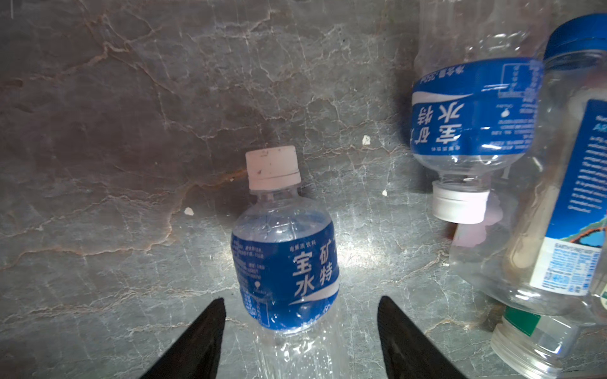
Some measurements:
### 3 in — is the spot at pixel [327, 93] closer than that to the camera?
no

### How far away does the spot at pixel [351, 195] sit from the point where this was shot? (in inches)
6.8 in

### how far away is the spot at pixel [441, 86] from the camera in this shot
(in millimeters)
122 mm

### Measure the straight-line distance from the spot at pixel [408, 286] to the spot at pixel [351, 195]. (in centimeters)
9.8 cm

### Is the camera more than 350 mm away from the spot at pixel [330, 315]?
no

